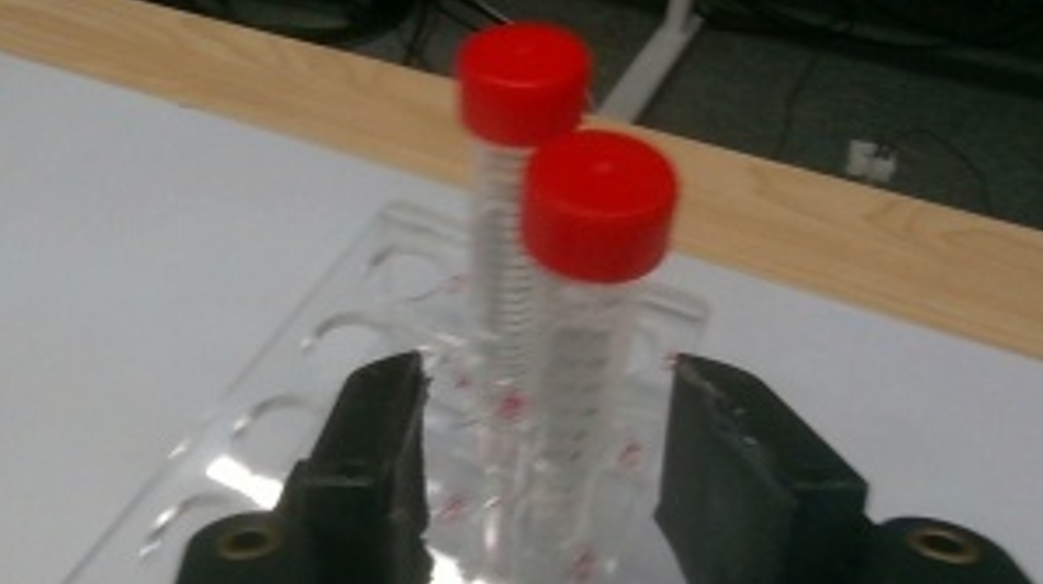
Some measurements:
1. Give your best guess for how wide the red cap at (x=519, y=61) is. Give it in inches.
Roughly 0.8 inches.
